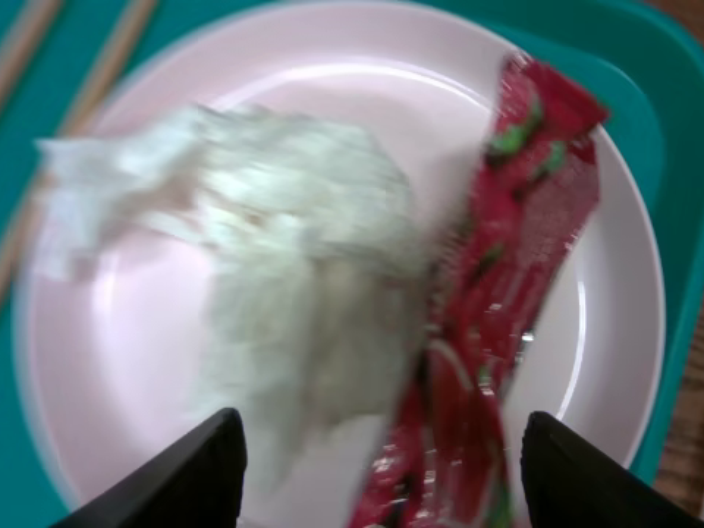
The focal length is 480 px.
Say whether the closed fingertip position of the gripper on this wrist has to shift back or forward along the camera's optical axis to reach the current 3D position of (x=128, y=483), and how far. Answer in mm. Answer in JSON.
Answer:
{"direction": "back", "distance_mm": 28}

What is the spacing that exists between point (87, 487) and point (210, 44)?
0.446ft

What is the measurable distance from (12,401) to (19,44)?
12.8 centimetres

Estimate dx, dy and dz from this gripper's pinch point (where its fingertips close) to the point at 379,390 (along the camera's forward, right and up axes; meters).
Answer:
(0.051, 0.003, -0.004)

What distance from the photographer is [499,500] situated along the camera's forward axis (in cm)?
12.6

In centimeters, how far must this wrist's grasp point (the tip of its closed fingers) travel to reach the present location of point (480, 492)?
5.1

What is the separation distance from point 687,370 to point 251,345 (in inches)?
5.44

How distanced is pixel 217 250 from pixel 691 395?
0.517ft

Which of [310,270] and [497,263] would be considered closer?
[497,263]

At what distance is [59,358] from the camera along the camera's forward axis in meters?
0.146

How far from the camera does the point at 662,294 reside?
131mm

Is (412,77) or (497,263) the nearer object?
(497,263)

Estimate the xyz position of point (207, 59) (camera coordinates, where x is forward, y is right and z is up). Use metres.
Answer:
(0.152, -0.045, 0.064)

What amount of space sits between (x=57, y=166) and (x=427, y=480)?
141 millimetres

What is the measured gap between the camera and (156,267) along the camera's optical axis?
0.512 feet

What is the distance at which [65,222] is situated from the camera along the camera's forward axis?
14.8 cm

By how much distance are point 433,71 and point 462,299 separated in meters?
0.075

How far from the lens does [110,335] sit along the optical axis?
0.499ft

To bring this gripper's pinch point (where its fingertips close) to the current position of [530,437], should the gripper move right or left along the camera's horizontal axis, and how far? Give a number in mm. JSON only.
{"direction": "right", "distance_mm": 29}

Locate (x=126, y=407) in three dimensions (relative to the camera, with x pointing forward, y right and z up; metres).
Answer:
(0.150, -0.069, -0.044)

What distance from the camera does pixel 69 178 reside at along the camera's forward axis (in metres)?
0.145

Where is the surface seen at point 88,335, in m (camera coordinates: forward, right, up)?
(0.150, -0.080, -0.022)

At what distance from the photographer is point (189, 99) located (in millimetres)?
154

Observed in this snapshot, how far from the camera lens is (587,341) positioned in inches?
5.48
